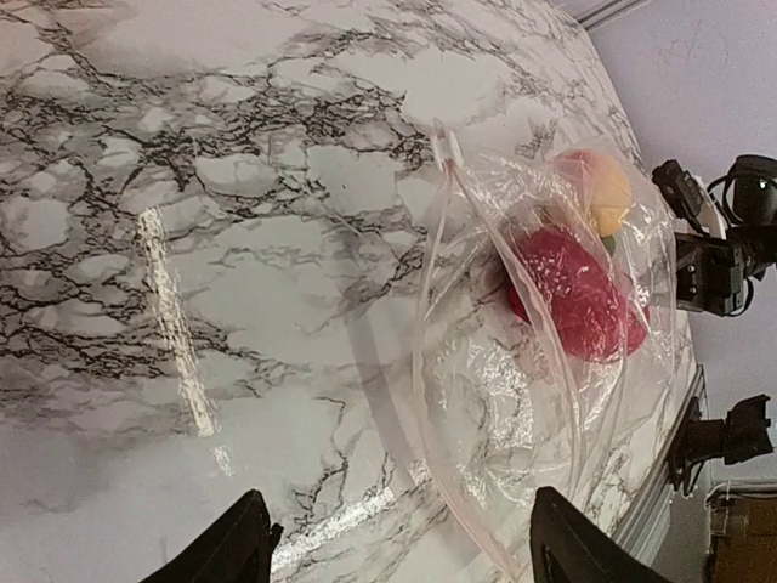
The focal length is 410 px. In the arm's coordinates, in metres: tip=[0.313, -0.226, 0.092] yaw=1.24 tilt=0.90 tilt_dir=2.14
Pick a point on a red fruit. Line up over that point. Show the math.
Red fruit: at (589, 310)
Going straight down, the gripper lands at: (275, 463)
Offset right in the image ≈ 0.178 m
Offset up in the image ≈ 0.077 m
Image right, in the arm's axes = (cos(yaw), sin(yaw)) = (cos(1.24), sin(1.24)) = (0.325, 0.946)
Image up, in the arm's axes = (-sin(yaw), cos(yaw)) = (-0.946, 0.325)
Move = offset right × image right + offset up × image up = 0.178 × (0.325, 0.946) + 0.077 × (-0.946, 0.325) = (-0.015, 0.193) m
Target = tip + move = (0.313, -0.226) + (-0.015, 0.193) = (0.298, -0.033) m
Distance to move = √((-0.015)² + 0.193²) = 0.194 m
Lined up before the move (within 0.02 m)? 0.194 ≥ 0.02, so no
